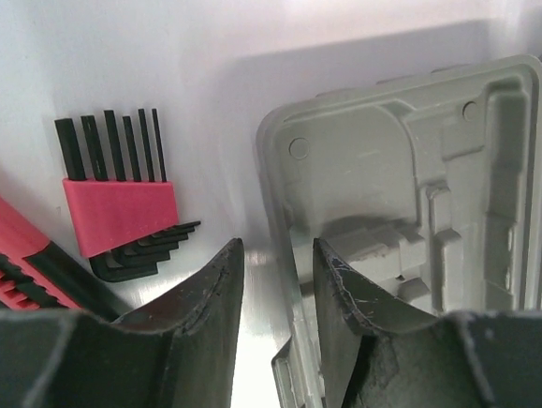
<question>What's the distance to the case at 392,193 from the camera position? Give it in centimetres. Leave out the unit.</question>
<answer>15.7</answer>
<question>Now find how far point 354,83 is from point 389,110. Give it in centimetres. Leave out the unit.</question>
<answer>1.8</answer>
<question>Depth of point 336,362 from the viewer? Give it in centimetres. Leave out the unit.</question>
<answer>8.3</answer>
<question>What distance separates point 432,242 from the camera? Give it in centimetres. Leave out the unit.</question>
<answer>17.0</answer>
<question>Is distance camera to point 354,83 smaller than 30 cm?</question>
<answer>Yes</answer>
